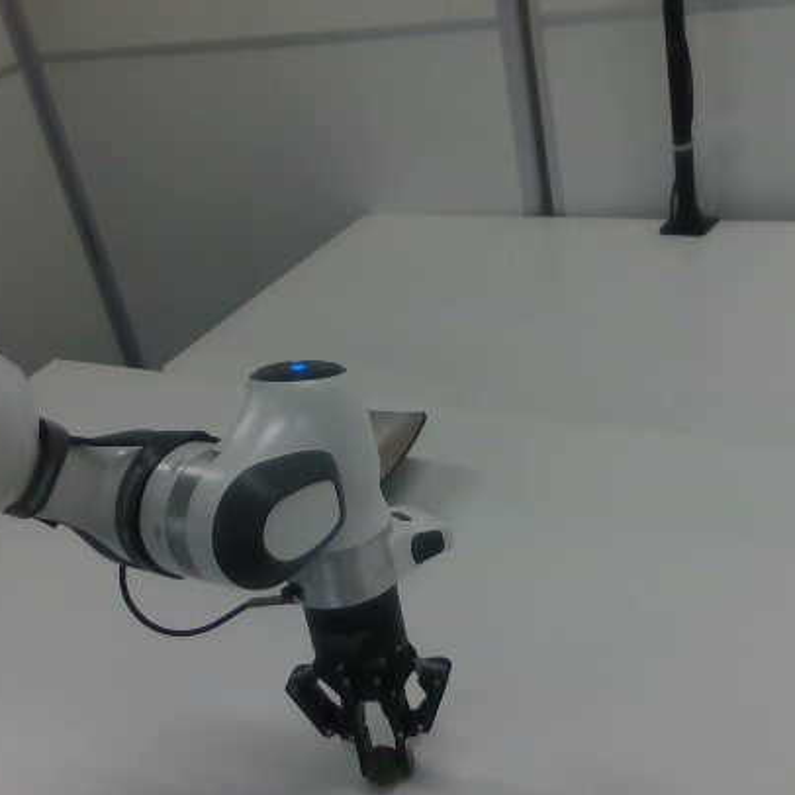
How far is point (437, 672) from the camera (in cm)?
93.3
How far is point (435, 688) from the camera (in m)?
0.932
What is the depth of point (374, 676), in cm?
92.7
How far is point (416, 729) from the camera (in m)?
0.952
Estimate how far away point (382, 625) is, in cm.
90.1
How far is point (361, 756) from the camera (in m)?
0.975
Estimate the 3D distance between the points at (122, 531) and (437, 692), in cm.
27.9
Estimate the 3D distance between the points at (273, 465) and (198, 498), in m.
0.053
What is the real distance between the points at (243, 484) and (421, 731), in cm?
29.4
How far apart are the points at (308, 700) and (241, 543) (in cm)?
23.7
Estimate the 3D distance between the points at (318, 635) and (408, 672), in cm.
8.0
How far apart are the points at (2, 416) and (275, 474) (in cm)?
21.0
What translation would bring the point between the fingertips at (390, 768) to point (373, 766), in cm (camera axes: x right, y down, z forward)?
-1.5, -0.2, -0.1
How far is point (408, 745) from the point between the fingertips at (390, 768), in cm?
3.7
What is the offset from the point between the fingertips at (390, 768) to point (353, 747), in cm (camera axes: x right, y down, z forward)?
-3.0, -2.1, -1.3
